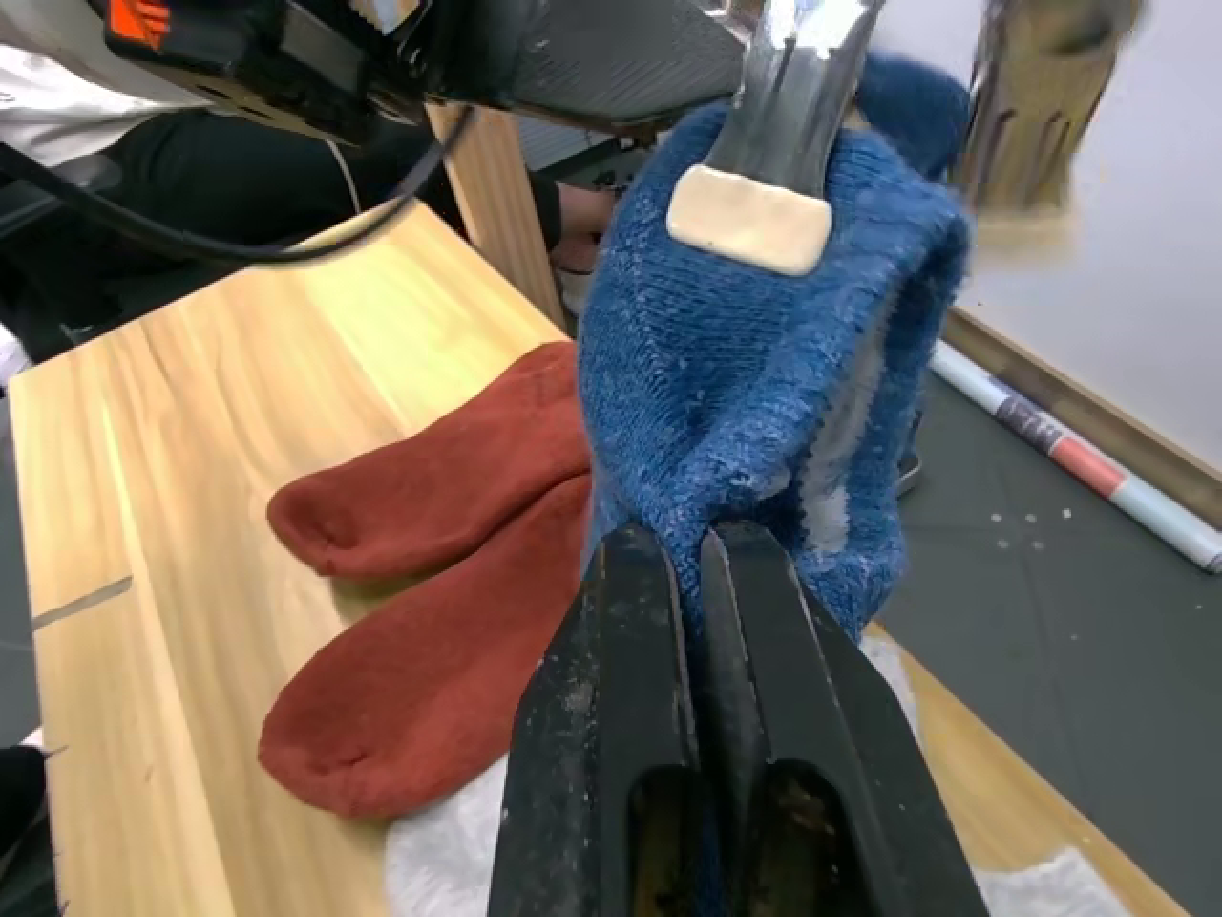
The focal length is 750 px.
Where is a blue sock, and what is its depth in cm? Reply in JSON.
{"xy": [764, 383], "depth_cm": 10.1}
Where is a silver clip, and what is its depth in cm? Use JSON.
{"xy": [787, 106], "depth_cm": 10.9}
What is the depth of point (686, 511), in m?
0.092
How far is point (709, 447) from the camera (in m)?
0.097
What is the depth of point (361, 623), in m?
0.295
